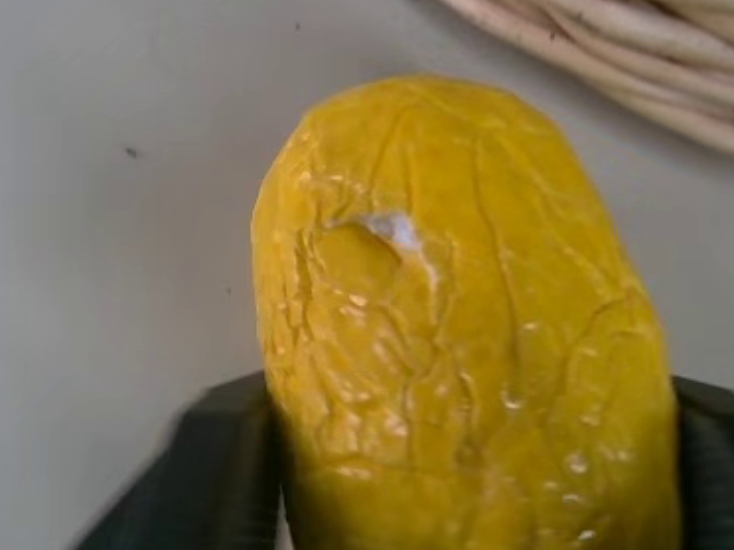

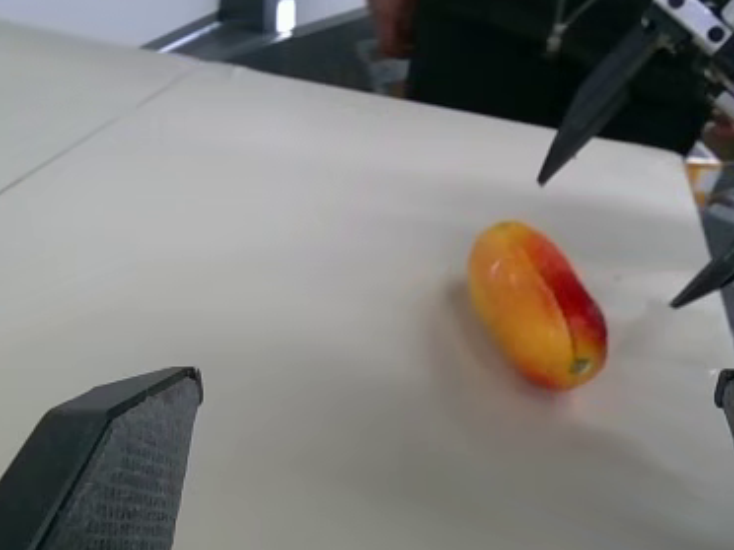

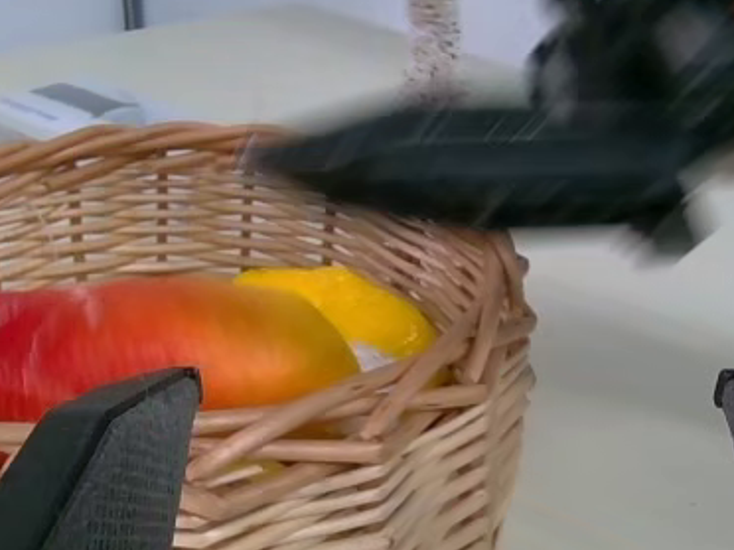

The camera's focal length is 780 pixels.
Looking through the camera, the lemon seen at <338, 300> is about 26.8 cm away.
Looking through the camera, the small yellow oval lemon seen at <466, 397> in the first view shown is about 7.2 cm away.
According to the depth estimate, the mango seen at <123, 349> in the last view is 18.7 cm from the camera.
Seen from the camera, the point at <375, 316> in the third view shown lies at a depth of 26.4 cm.
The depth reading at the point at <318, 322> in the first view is 8.0 cm.
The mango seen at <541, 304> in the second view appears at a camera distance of 30.5 cm.
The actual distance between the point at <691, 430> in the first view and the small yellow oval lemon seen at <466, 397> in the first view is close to 2.5 cm.
